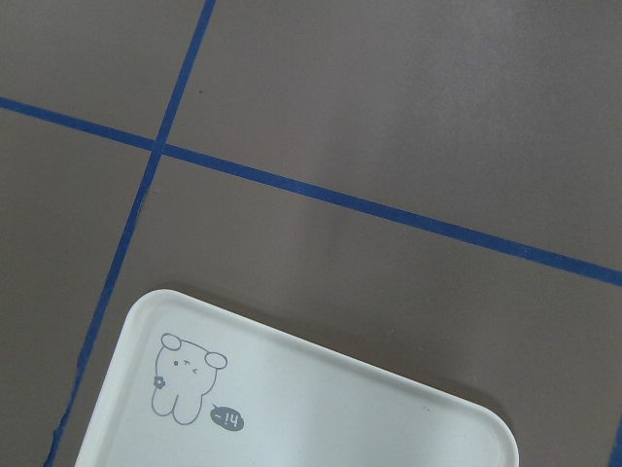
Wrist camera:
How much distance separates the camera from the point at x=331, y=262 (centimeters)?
~35.5 centimeters
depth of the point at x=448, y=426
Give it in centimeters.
~32.1 centimeters
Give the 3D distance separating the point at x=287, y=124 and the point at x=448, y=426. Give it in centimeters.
~26.4 centimeters
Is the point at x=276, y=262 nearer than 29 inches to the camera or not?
Yes
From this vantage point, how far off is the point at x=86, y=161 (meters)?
~0.407 meters
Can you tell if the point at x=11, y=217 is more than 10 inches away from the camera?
Yes
